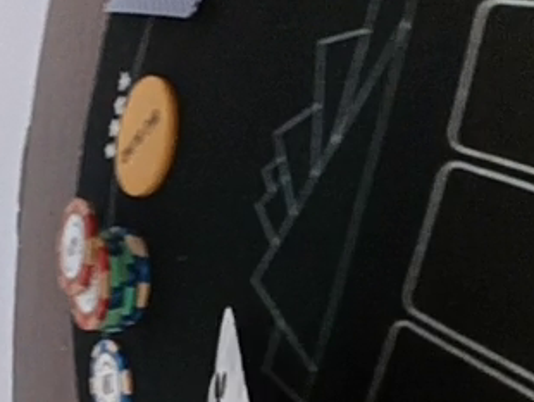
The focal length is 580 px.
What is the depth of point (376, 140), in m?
0.130
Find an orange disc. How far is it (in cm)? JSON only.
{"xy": [149, 123], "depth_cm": 21.7}
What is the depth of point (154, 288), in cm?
21.9
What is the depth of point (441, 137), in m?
0.115
